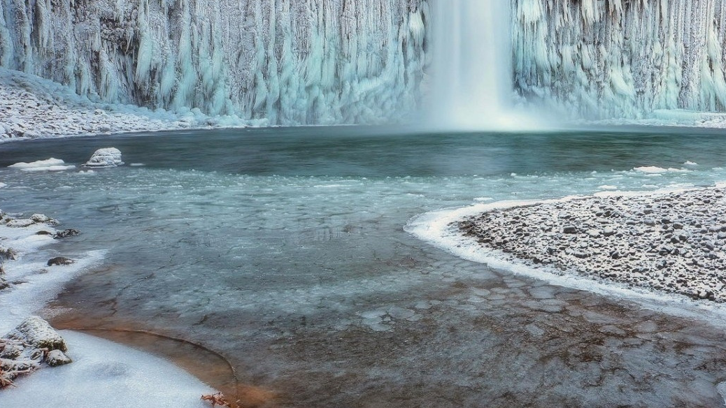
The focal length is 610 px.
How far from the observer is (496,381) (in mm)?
3211

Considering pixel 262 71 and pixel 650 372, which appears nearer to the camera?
pixel 650 372

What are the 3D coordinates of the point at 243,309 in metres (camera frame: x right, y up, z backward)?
(-0.81, -0.76, -4.61)

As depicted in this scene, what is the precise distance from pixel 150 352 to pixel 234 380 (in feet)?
2.41

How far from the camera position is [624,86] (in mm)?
28134

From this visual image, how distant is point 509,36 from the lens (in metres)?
30.6

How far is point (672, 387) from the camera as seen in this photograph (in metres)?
2.96

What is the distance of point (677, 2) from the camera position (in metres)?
26.1

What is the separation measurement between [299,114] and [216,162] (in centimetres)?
1469

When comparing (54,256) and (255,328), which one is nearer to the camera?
(255,328)

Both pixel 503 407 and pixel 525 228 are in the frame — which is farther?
pixel 525 228

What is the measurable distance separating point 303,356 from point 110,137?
1950 centimetres

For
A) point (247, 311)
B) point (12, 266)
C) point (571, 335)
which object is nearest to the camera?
point (571, 335)

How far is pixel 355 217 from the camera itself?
7.79 metres

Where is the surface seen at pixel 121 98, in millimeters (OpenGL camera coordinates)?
(-9032, 4085, -25994)

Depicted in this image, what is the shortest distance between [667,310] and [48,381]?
147 inches

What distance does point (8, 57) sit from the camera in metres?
23.9

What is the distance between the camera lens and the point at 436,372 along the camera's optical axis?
3389 mm

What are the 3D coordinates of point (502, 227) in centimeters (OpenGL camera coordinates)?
(153, -25, -645)

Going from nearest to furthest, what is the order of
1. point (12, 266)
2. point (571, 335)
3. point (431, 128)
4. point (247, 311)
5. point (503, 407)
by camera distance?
1. point (503, 407)
2. point (571, 335)
3. point (247, 311)
4. point (12, 266)
5. point (431, 128)

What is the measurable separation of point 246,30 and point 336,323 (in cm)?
2492

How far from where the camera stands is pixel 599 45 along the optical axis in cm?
2861

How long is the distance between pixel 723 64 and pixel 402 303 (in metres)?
26.6
